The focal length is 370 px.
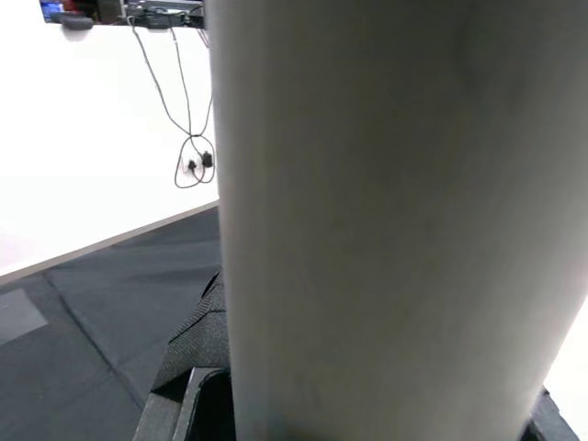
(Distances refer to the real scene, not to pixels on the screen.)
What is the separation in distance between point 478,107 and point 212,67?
3.1 centimetres

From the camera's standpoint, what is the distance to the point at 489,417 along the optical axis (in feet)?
0.198

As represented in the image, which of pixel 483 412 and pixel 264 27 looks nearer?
pixel 264 27

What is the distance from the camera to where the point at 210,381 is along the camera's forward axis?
64mm

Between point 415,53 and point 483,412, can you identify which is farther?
point 483,412

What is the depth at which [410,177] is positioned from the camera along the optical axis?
4.2 cm

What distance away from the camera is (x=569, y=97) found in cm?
4.0

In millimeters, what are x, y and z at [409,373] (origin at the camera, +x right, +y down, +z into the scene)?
(16, 22, 54)

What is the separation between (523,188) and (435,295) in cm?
1.6

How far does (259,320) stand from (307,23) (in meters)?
0.040

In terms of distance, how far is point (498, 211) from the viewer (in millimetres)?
43

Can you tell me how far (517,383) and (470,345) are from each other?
0.58 inches

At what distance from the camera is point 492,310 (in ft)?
0.163

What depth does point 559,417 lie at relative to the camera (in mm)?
65

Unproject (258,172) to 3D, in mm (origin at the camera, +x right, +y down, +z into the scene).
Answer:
(-5, -6, 46)

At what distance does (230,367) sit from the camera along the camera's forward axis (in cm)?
6.5

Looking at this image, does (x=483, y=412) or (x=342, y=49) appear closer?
(x=342, y=49)

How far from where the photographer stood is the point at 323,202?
4.5 cm

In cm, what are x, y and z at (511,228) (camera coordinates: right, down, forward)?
(2.6, 0.1, 4.5)

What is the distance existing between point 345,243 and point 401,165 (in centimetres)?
1.2
